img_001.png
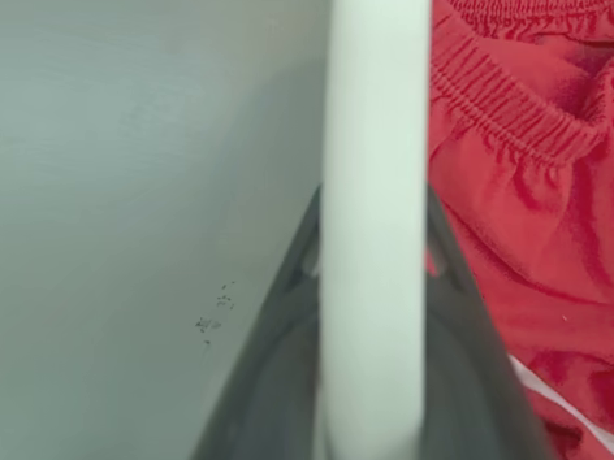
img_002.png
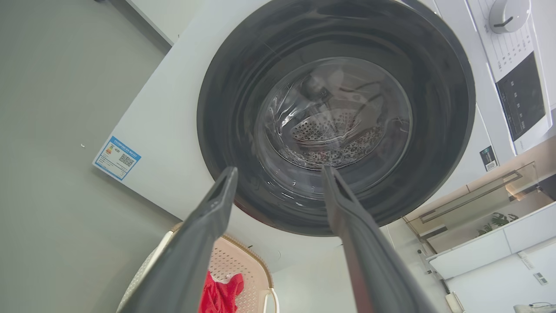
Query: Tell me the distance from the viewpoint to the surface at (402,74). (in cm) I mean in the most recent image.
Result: 33.1 cm
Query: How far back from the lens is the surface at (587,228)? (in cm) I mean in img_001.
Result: 19.6 cm
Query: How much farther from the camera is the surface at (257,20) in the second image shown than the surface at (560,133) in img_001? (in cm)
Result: 13.2 cm
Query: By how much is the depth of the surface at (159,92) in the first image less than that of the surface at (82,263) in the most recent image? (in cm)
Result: 5.8 cm
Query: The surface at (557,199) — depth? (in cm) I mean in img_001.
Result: 19.2 cm
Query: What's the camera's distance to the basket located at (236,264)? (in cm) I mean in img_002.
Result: 53.0 cm
